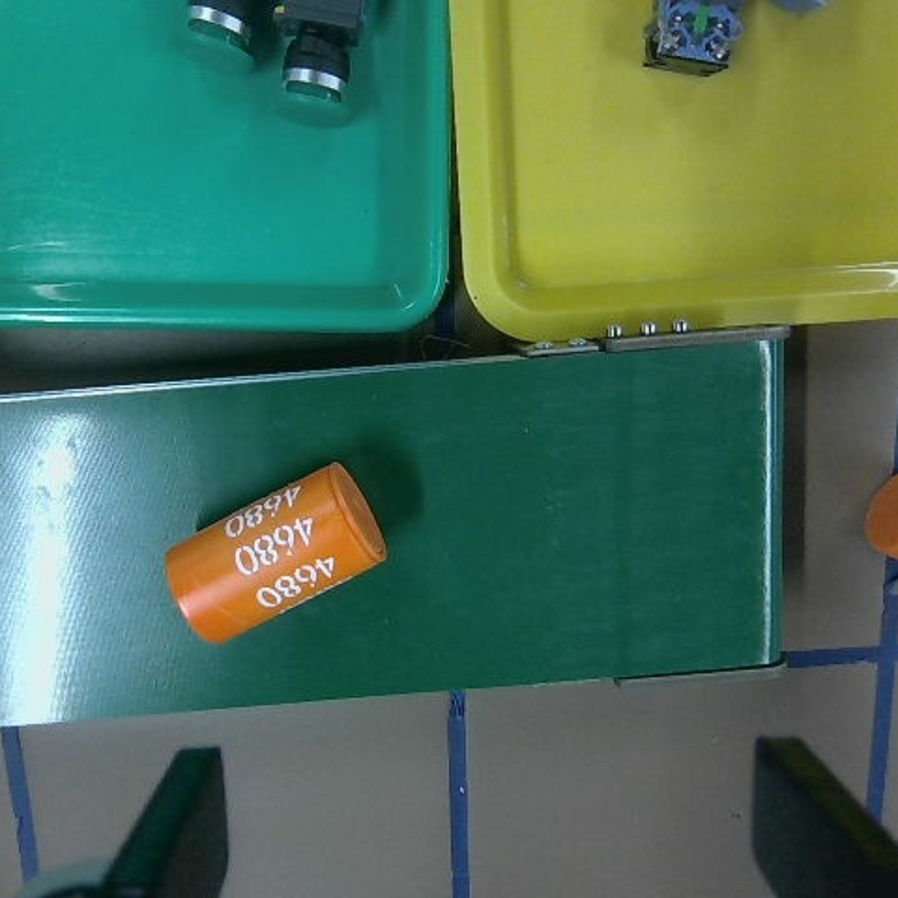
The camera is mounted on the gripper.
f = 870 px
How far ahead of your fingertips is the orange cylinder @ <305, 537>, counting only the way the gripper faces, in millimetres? The orange cylinder @ <305, 537> is 192 millimetres ahead.
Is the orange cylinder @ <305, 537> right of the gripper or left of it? Easy: left.
